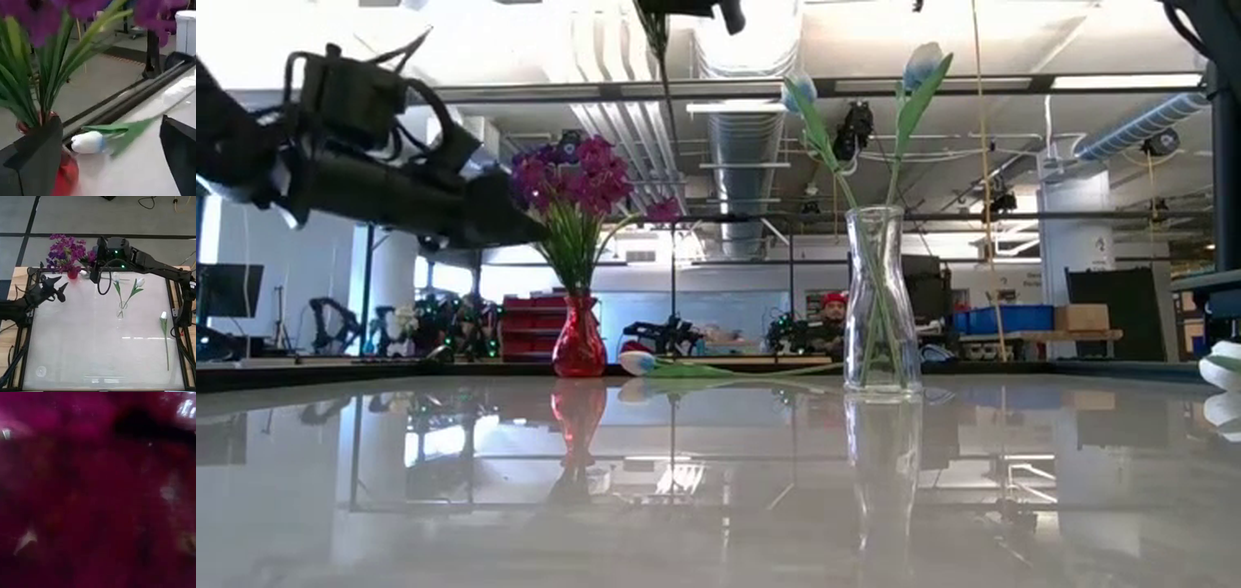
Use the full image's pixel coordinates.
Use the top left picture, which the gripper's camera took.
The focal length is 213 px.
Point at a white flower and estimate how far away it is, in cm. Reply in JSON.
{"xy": [88, 142], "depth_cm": 29.9}
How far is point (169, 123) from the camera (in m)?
0.096
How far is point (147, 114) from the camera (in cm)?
40.0
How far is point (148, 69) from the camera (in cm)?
260.6
